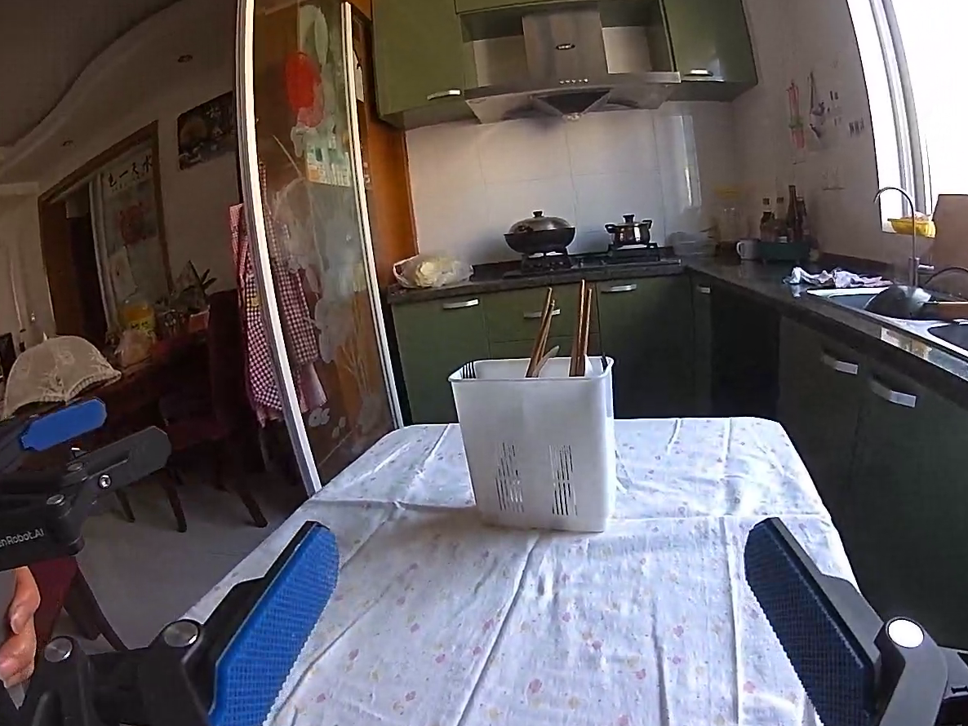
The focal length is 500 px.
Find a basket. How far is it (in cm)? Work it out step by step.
Location: (537, 438)
Opposite edges: (465, 447), (615, 443)
Apparent size = √((615 - 465)² + (447 - 443)²) = 150 px
True size ≈ 14.2 cm
Distance from the camera = focal length · true size / apparent size = 500 · 14.2 / 150 = 47.3 cm
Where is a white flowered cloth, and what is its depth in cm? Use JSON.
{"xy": [555, 714], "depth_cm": 27.4}
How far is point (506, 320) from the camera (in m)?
2.092
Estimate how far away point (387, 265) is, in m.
2.164
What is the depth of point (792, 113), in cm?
171.9
